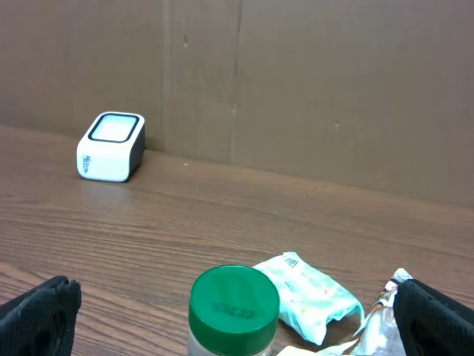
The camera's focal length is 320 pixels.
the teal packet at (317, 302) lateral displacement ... right 2.7 in
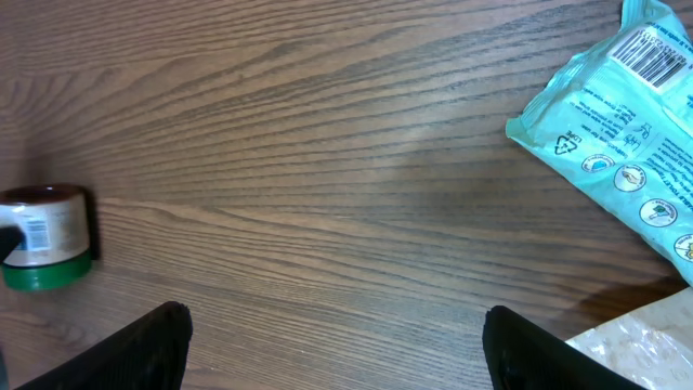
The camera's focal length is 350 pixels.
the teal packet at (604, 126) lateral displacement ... right 4.6 in
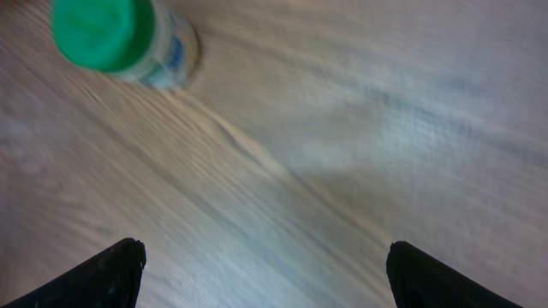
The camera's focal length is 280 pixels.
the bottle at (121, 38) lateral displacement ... left 3.7 in
